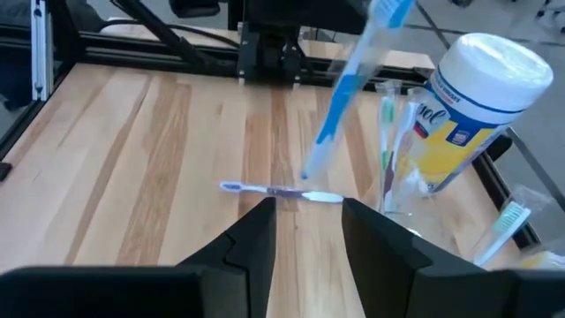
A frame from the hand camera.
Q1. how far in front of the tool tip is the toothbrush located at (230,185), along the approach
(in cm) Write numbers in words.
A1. twenty-seven centimetres

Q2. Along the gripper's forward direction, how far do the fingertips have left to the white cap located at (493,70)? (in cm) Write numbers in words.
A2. twenty-one centimetres

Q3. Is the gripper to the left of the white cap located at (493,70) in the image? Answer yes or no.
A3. yes

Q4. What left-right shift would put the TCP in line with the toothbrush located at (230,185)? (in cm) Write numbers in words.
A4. left by eight centimetres

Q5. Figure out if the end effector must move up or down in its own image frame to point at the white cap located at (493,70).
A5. up

